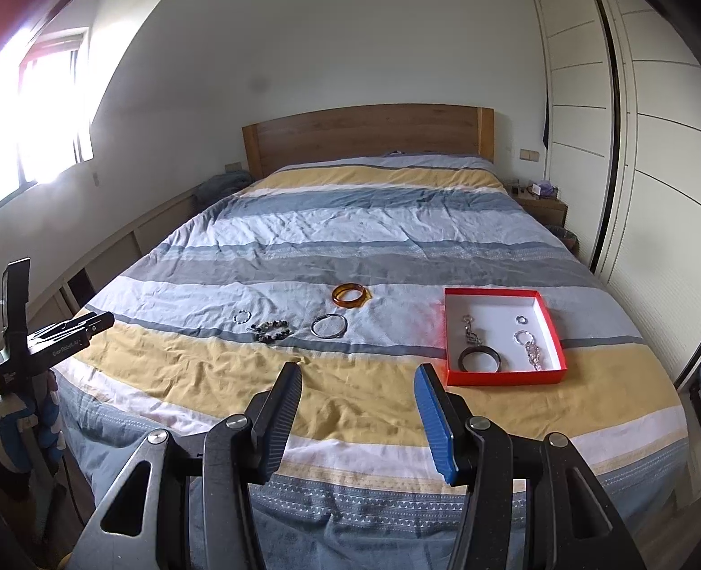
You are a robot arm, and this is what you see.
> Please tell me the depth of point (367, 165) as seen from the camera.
About 156.6 cm from the camera.
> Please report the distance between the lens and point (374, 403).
Somewhere near 37.4 cm.
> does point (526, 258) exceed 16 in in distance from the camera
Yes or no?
Yes.
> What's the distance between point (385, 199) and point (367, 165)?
Looks like 50.0 cm.
